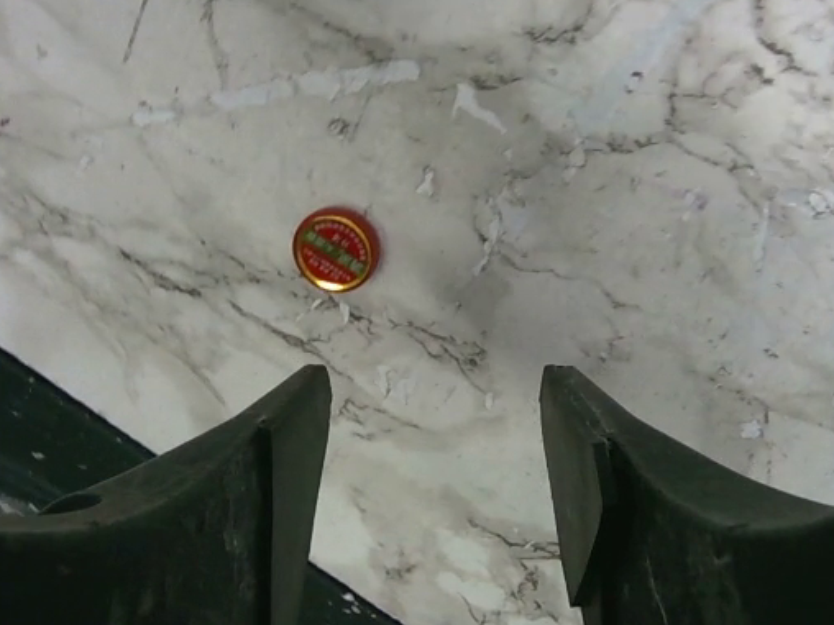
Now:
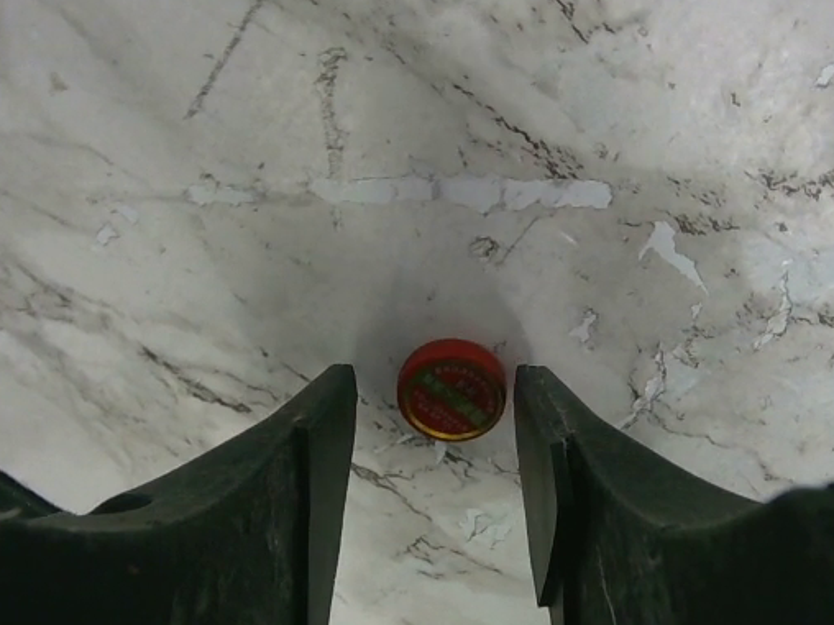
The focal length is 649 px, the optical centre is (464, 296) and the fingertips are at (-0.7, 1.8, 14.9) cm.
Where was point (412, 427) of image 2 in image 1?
[315, 286]
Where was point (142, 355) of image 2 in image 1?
[120, 256]
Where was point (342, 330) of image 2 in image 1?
[253, 213]
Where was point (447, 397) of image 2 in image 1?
[329, 251]
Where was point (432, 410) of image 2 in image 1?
[321, 264]
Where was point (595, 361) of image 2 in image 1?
[443, 212]
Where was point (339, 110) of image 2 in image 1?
[219, 38]
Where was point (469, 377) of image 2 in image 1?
[340, 230]
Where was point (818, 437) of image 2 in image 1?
[646, 259]
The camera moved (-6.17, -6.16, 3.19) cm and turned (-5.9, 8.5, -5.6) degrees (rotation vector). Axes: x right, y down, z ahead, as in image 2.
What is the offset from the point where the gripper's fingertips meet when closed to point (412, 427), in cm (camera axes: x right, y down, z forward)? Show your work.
In image 1: (315, 286)
Lens distortion: small
Corrected for the turn = (315, 286) rotated by (5.9, -8.5, 5.6) degrees = (213, 196)
Disparity in y = 196 - 427 = -231 px
Pixels from centre = 196 - 296 = -100 px
Depth = (focal length * move down - pixels from centre * move ahead) / disparity = (649 * (-6.16) - (-100) * 3.19) / (-231) = (-3997.84 - (-319)) / (-231) = -3678.84 / (-231) = 15.9 cm
Right of the camera = (x - centre x) * depth / focal length = (412 - 464) * 15.9 / 649 = -1.3 cm
Down from the camera = (y - centre y) * depth / focal length = (427 - 296) * 15.9 / 649 = 3.2 cm
From the fingertips = (right, down, depth) - fingertips = (-1.3, 3.2, 15.9) - (-0.7, 1.8, 14.9) = (-0.6, 1.4, 1.0) cm
Between the fingers? maybe
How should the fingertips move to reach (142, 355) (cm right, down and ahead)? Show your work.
In image 1: (120, 256)
Lens distortion: small
Corrected for the turn = (120, 256) rotated by (5.9, -8.5, 5.6) degrees = (-12, 138)
Disparity in y = 138 - 355 = -217 px
Pixels from centre = 138 - 296 = -158 px
Depth = (focal length * move down - pixels from centre * move ahead) / disparity = (649 * (-6.16) - (-158) * 3.19) / (-217) = (-3997.84 - (-504.02)) / (-217) = -3493.82 / (-217) = 16.1 cm
Right of the camera = (x - centre x) * depth / focal length = (142 - 464) * 16.1 / 649 = -8.0 cm
Down from the camera = (y - centre y) * depth / focal length = (355 - 296) * 16.1 / 649 = 1.5 cm
From the fingertips = (right, down, depth) - fingertips = (-8.0, 1.5, 16.1) - (-0.7, 1.8, 14.9) = (-7.3, -0.3, 1.2) cm
Between the fingers? no
